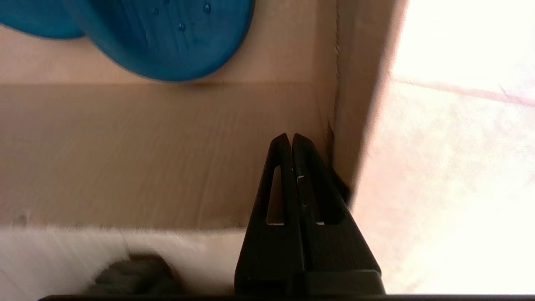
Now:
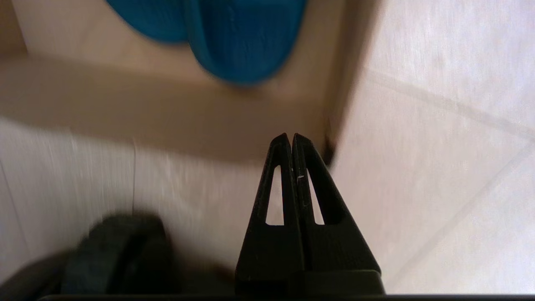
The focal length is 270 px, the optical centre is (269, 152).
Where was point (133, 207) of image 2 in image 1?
[129, 251]
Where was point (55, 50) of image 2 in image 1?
out of view
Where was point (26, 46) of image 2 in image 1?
out of view
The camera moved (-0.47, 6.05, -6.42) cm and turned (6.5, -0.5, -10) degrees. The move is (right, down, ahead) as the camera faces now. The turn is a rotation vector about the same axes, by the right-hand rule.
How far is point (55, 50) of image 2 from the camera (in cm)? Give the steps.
Same point in image 1: out of view, so can't triangulate
Depth: about 30.0 cm
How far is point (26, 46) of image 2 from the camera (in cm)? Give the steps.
Same point in image 1: out of view, so can't triangulate
Depth: about 30.1 cm
